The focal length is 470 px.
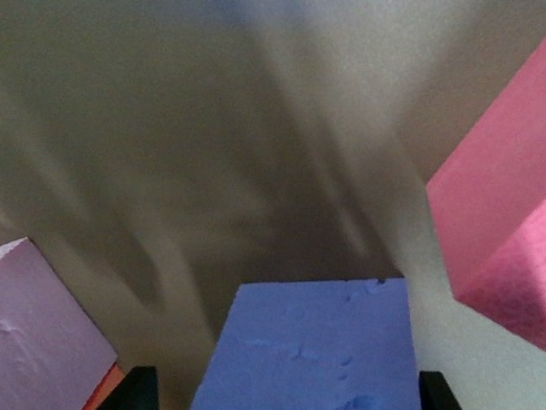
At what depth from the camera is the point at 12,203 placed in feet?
0.58

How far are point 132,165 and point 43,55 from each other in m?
0.04

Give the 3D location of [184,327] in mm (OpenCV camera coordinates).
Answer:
(-35, 49, 190)

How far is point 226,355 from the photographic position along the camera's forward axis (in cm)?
14.2

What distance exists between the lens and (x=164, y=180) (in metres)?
0.16

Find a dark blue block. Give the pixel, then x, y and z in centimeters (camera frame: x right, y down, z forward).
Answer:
[308, 384], at (1.0, 4.9, 12.6)

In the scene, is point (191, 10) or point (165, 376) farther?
point (165, 376)

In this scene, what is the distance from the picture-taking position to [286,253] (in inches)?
6.55

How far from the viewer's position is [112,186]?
16.6 centimetres

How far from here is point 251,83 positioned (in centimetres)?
14.2

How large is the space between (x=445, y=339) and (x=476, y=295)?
8.9cm

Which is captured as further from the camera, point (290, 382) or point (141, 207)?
point (141, 207)

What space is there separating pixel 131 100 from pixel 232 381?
0.09 meters

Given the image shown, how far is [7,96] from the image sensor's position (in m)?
0.16

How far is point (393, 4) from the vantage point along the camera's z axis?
0.412ft

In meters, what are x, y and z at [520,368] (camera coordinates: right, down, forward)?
(0.097, 0.064, 0.171)

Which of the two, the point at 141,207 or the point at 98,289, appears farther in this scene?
the point at 98,289

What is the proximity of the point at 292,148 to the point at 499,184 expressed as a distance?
6.7 centimetres
